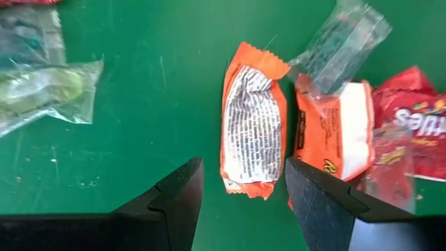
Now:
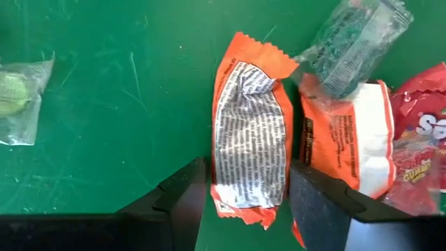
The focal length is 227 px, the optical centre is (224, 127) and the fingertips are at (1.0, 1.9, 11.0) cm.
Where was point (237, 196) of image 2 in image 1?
[242, 173]
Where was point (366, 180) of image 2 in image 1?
[349, 161]
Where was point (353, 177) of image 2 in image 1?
[338, 157]
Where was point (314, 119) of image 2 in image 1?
[307, 111]
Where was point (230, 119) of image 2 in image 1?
[236, 111]
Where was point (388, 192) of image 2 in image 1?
[367, 171]
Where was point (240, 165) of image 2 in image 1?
[245, 148]
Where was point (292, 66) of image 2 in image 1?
[285, 69]
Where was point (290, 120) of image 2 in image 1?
[284, 112]
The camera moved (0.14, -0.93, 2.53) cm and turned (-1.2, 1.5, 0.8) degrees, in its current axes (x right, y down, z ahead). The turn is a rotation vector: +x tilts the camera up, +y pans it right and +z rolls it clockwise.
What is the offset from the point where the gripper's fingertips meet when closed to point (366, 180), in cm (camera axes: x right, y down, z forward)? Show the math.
In image 1: (349, 161)
Lens distortion: small
With the camera's turn undone = (349, 161) rotated by (1.2, -1.5, -0.8) degrees = (341, 154)
Shift in y = 154 − 180 = -26 px
Pixels from centre = 154 − 127 = 27 px
Depth = (focal length × move down − pixels from centre × move ahead) ÷ shift = (227 × (-0.93) − 27 × 2.53) ÷ (-26) = (-211.11 − 68.31) ÷ (-26) = -279.42 ÷ (-26) = 10.7 cm
Right of the camera = (x − centre x) × depth ÷ focal length = (366 − 224) × 10.7 ÷ 227 = 6.7 cm
Down from the camera = (y − centre y) × depth ÷ focal length = (180 − 127) × 10.7 ÷ 227 = 2.5 cm
Offset = (right, down, depth) − fingertips = (6.7, 2.5, 10.7) − (1.0, 1.9, 11.0) = (5.7, 0.6, -0.3) cm
Would closing now pinch that exact spot? no
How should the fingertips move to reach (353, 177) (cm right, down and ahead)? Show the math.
In image 1: (338, 157)
Lens distortion: small
With the camera's turn undone = (338, 157) rotated by (1.2, -1.5, -0.8) degrees = (331, 150)
Shift in y = 150 − 177 = -27 px
Pixels from centre = 150 − 127 = 23 px
Depth = (focal length × move down − pixels from centre × move ahead) ÷ shift = (227 × (-0.93) − 23 × 2.53) ÷ (-27) = (-211.11 − 58.19) ÷ (-27) = -269.3 ÷ (-27) = 10.0 cm
Right of the camera = (x − centre x) × depth ÷ focal length = (353 − 224) × 10.0 ÷ 227 = 5.7 cm
Down from the camera = (y − centre y) × depth ÷ focal length = (177 − 127) × 10.0 ÷ 227 = 2.2 cm
Offset = (right, down, depth) − fingertips = (5.7, 2.2, 10.0) − (1.0, 1.9, 11.0) = (4.7, 0.3, -1.0) cm
Would closing now pinch that exact spot? maybe
